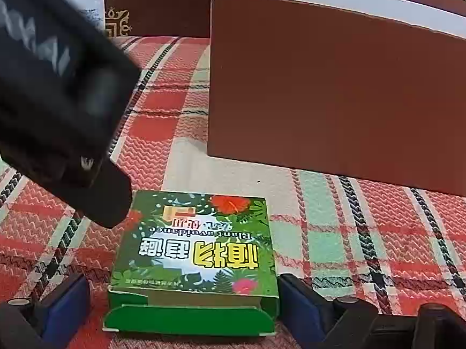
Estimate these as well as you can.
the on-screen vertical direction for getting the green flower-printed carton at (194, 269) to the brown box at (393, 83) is up
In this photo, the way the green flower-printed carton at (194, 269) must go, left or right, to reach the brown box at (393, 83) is right.
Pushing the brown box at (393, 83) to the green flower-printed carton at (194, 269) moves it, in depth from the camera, closer
